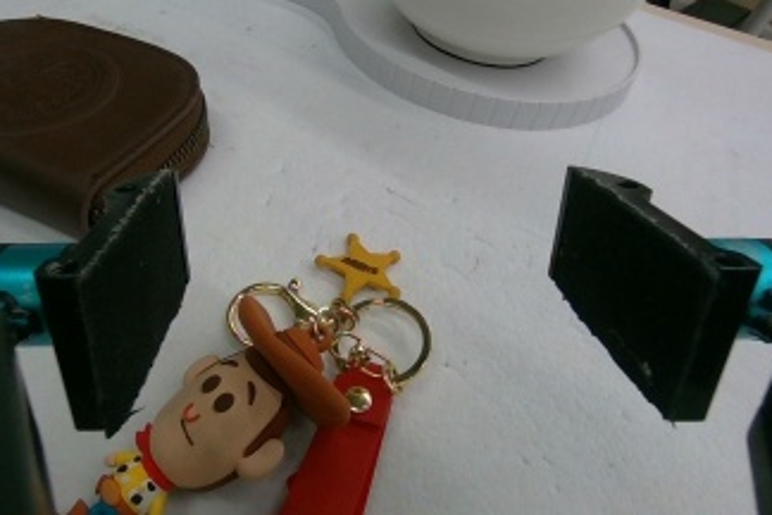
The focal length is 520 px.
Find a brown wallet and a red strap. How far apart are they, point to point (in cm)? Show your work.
Brown wallet: pixel (46, 108), depth ≈ 17.8 cm
Red strap: pixel (330, 482), depth ≈ 12.4 cm
Gap across the image ≈ 14.1 cm
Depth gap = 17.8 − 12.4 = 5.4 cm
Straight-line distance = √(gap across the image² + depth gap²) = √(14.1² + 5.4²) = 15.1 cm
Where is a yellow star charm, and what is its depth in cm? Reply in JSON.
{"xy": [360, 265], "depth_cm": 17.6}
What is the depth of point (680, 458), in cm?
14.3
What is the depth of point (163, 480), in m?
0.116
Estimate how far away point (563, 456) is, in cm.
14.1
